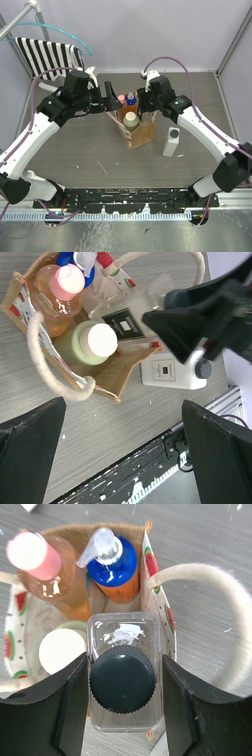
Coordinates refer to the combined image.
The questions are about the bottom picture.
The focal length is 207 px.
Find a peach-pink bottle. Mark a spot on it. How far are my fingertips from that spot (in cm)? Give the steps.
Where the fingertips would meet: at (125, 657), depth ≈ 14.9 cm
Peach-pink bottle: at (42, 561), depth ≈ 15.6 cm
Forward = object depth − fingertip depth = 15.6 − 14.9 = 0.7 cm
Right of the fingertips ≈ -6.3 cm
Down from the fingertips ≈ -7.1 cm
Total distance = √(forward² + right² + down²) = √(0.7² + (-6.3)² + (-7.1)²) = 9.5 cm
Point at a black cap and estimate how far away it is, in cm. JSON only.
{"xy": [122, 680], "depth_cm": 10.5}
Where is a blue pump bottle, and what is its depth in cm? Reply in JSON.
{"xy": [115, 565], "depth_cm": 20.3}
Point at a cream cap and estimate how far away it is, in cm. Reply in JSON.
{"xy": [62, 650], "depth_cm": 19.8}
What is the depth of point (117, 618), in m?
0.127
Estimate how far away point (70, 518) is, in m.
0.362
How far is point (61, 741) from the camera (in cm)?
8.3
